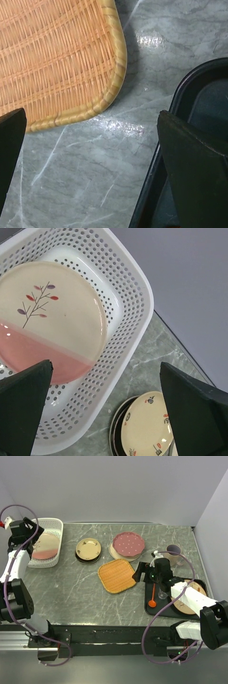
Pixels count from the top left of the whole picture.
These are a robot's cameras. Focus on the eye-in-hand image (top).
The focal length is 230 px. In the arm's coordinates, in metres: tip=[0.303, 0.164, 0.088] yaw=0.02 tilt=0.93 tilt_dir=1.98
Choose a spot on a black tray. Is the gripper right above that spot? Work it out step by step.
Black tray: at (180, 87)
Where the gripper would land: (130, 102)
Offset right in the picture ~ 0.048 m
Offset up in the picture ~ 0.016 m
Picture right, in the arm's axes = (cos(yaw), sin(yaw)) = (cos(0.02), sin(0.02)) = (1.000, 0.020)
Picture up, in the arm's axes = (-sin(yaw), cos(yaw)) = (-0.020, 1.000)
Move = offset right * picture right + offset up * picture up = 0.048 * (1.000, 0.020) + 0.016 * (-0.020, 1.000) = (0.048, 0.017) m
Target = tip + move = (0.303, 0.164) + (0.048, 0.017) = (0.351, 0.181) m
Distance to move = sqrt(0.048**2 + 0.017**2) = 0.051 m
Lined up (within 0.02 m)? 0.051 >= 0.02, so no
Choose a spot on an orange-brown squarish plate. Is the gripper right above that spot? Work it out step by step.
Orange-brown squarish plate: at (44, 40)
Where the gripper would land: (130, 102)
Offset right in the picture ~ -0.093 m
Offset up in the picture ~ 0.063 m
Picture right, in the arm's axes = (cos(yaw), sin(yaw)) = (cos(0.02), sin(0.02)) = (1.000, 0.020)
Picture up, in the arm's axes = (-sin(yaw), cos(yaw)) = (-0.020, 1.000)
Move = offset right * picture right + offset up * picture up = -0.093 * (1.000, 0.020) + 0.063 * (-0.020, 1.000) = (-0.094, 0.061) m
Target = tip + move = (0.303, 0.164) + (-0.094, 0.061) = (0.209, 0.225) m
Distance to move = sqrt((-0.094)**2 + 0.061**2) = 0.112 m
Lined up (within 0.02 m)? 0.112 >= 0.02, so no
